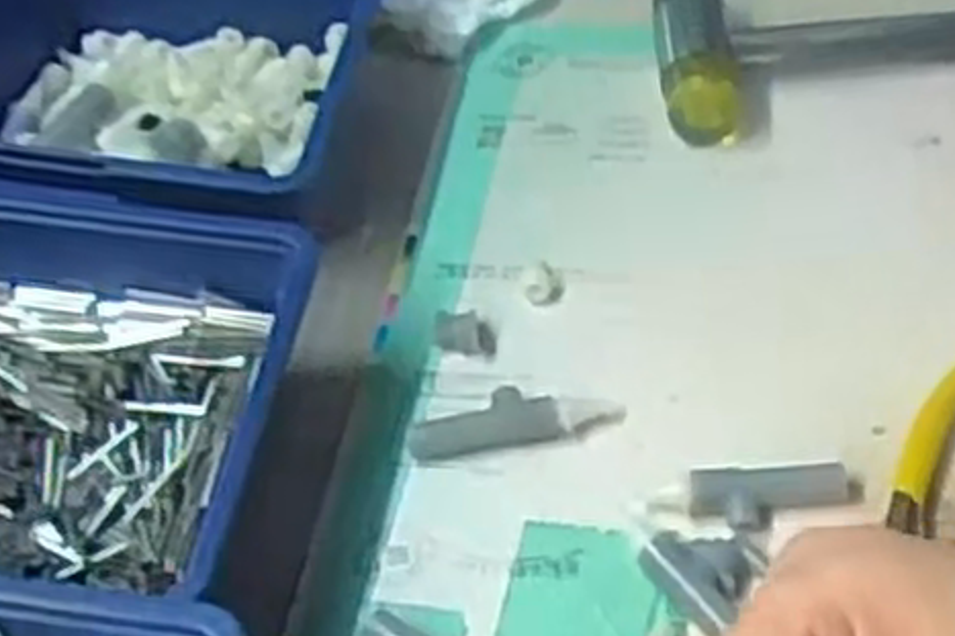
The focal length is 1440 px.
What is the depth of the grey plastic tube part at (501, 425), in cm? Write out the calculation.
Endpoints: (405, 442), (621, 406)
Real size ≈ 5.4 cm
Size in pixels = √((621 − 405)² + (442 − 406)²) = 219 px
Distance from the camera = focal length × real size ÷ size in pixels = 1440 × 5.4 ÷ 219 = 35.5 cm
